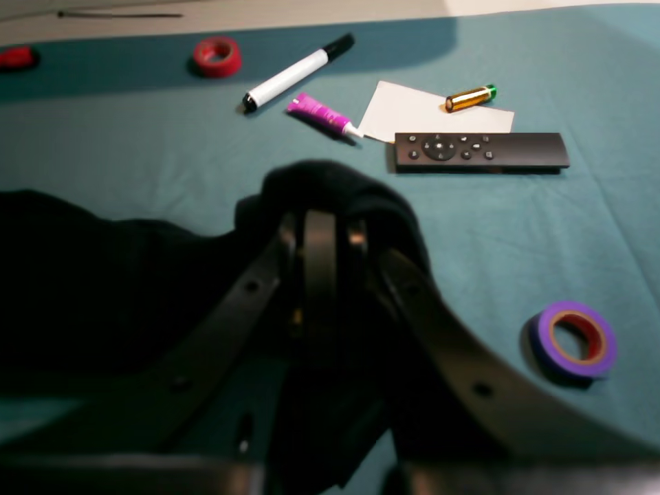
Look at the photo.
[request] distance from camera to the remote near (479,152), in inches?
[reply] 12.8
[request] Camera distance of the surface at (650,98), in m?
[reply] 0.369
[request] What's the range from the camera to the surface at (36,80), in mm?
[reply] 382
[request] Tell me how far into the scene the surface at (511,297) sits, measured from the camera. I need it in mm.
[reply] 281
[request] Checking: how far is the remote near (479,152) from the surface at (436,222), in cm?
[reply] 7.7
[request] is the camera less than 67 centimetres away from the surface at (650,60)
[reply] Yes
